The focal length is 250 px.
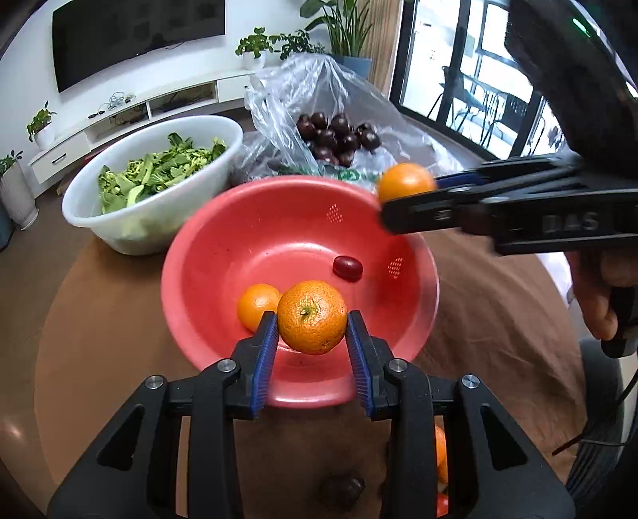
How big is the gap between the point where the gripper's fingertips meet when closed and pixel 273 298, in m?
0.05

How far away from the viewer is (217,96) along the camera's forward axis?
137.1 cm

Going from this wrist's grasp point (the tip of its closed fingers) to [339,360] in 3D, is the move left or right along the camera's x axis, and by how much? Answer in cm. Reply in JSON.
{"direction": "right", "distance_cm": 2.0}

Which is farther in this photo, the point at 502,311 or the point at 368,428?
the point at 502,311

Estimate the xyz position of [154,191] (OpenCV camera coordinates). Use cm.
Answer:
(-16.6, -6.9, 21.6)

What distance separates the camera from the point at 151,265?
0.22 metres

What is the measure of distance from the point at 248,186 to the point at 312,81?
17.5 centimetres

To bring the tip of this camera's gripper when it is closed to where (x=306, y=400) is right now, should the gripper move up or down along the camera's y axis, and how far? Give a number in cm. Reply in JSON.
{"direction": "down", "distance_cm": 3.6}

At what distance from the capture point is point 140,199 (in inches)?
8.11

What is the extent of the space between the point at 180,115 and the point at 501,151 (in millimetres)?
2665

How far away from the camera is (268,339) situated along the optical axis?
0.10 metres

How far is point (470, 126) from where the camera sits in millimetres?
1741

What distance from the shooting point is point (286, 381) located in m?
0.12

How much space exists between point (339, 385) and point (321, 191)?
0.557ft

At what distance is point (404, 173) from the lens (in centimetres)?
12.2

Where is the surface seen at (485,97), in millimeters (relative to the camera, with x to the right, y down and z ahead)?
(1576, -1440, 1461)

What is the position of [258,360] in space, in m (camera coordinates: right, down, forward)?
(-0.019, 0.038, 0.083)

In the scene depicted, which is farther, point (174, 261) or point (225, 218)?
point (225, 218)

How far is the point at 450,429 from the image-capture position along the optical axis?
5.7cm

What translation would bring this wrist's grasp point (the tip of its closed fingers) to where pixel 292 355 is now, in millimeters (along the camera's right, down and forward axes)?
(-14, 38, 41)

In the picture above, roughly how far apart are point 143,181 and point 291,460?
30.5 cm

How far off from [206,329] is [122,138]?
190.4 cm

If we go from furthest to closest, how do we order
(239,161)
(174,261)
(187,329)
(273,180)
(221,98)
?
1. (221,98)
2. (239,161)
3. (273,180)
4. (174,261)
5. (187,329)

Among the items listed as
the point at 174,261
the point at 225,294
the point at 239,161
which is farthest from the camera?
the point at 239,161

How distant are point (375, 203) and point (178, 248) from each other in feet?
0.55

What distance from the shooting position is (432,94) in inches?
73.44

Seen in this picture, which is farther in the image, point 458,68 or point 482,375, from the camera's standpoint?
point 458,68
